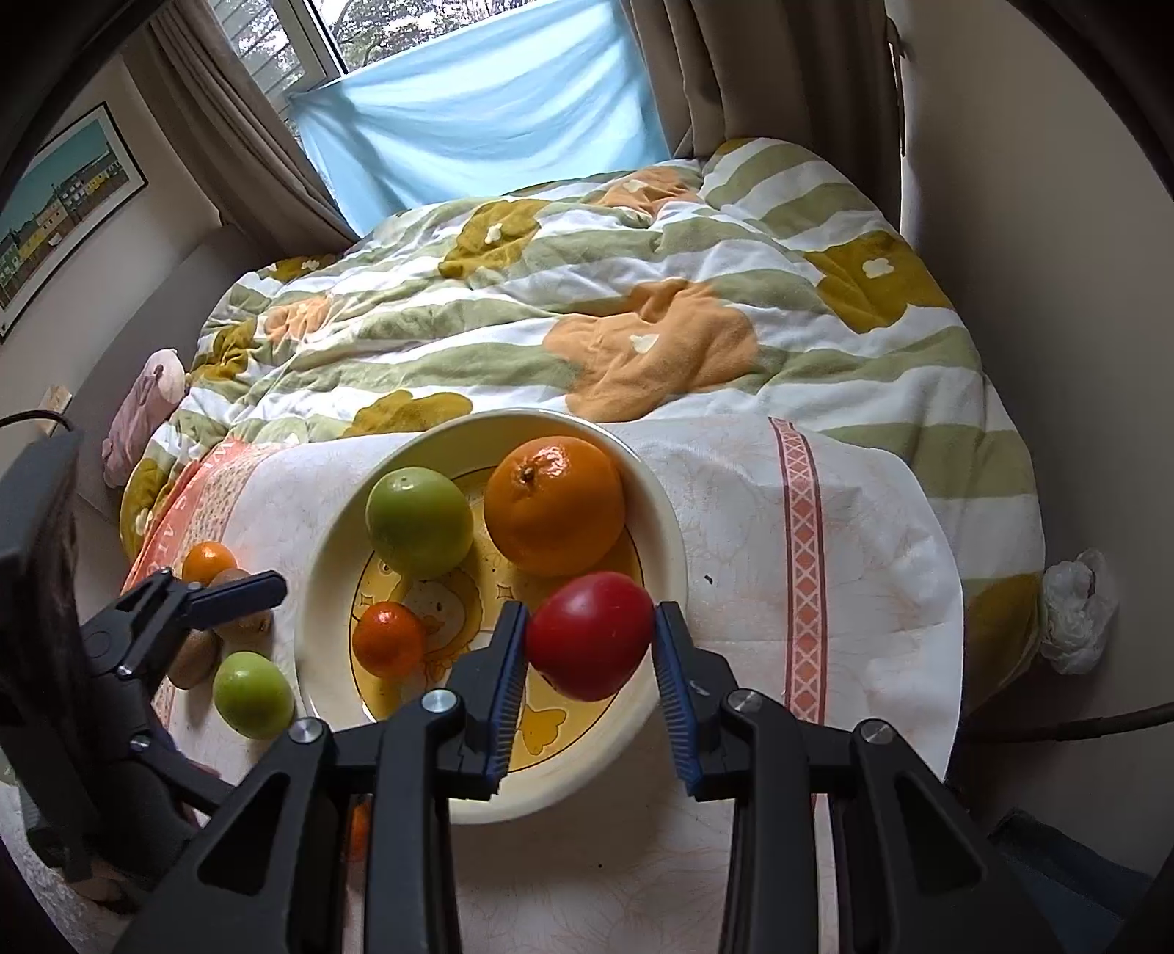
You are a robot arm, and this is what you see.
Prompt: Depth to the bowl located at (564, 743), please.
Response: 16.1 centimetres.

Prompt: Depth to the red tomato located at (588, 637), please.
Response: 10.1 centimetres.

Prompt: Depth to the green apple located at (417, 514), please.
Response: 18.8 centimetres.

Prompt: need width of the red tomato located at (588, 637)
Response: 3.2 centimetres.

